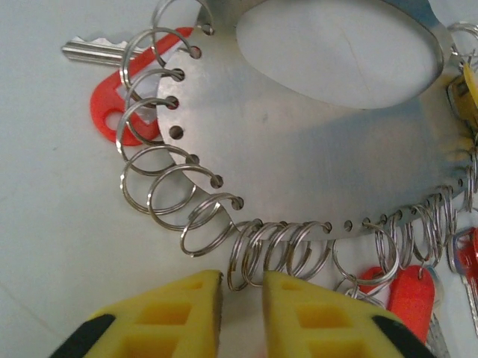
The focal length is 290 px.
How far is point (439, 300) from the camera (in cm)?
13.3
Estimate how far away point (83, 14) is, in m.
0.090
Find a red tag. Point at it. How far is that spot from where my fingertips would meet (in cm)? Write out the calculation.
Where the fingertips would meet: pixel (241, 283), depth: about 9.4 cm
Red tag: pixel (412, 290), depth: about 11.9 cm
Ahead = object depth - fingertip depth = 11.9 - 9.4 = 2.5 cm
Right of the fingertips: about 7.0 cm
Down from the fingertips: about 1.2 cm
Total distance = sqrt(ahead^2 + right^2 + down^2) = sqrt(2.5^2 + 7.0^2 + 1.2^2) = 7.5 cm
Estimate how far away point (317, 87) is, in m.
0.121
